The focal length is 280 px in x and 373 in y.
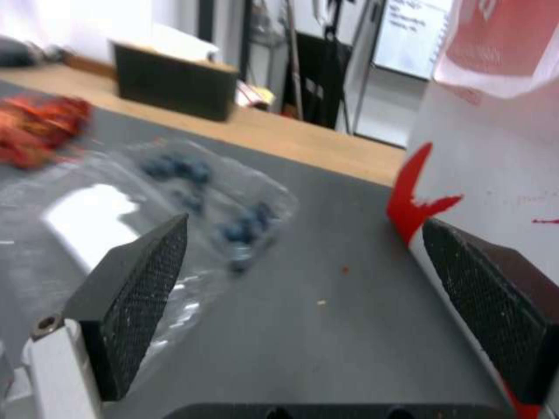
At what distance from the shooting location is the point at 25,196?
0.902 feet

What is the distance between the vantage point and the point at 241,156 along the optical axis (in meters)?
0.462

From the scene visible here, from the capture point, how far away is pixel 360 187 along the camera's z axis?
46.2cm

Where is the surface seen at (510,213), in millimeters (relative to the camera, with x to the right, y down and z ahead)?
(165, 1, 201)

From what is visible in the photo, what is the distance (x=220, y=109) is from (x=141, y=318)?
51.5 centimetres

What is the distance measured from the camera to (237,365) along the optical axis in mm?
193

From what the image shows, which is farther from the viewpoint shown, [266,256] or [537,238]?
[266,256]

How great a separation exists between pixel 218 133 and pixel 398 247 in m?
0.348

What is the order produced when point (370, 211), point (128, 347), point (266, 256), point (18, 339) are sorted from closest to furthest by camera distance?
point (128, 347) < point (18, 339) < point (266, 256) < point (370, 211)

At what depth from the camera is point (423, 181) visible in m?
0.306

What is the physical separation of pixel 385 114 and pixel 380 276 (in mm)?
2608

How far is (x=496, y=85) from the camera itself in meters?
0.212

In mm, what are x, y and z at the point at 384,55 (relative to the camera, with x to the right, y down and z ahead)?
(818, -917, 2213)

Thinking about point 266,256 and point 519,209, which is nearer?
point 519,209

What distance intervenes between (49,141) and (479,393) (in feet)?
1.612

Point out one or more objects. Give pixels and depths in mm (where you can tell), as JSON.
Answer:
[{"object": "clear container", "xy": [192, 198]}, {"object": "red shells", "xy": [35, 128], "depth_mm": 355}]

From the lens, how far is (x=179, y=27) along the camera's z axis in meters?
0.800

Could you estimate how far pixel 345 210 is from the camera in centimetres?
39.2
